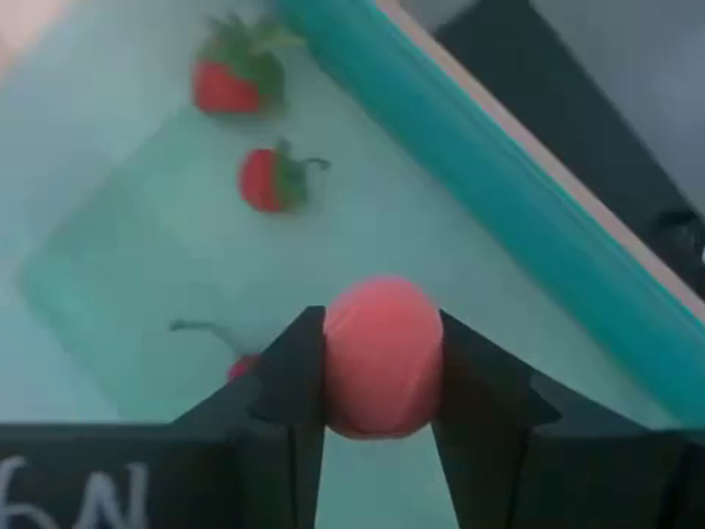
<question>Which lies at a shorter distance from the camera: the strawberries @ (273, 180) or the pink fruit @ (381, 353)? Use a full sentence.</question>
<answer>Between the strawberries @ (273, 180) and the pink fruit @ (381, 353), the one more in the foreground is the pink fruit.</answer>
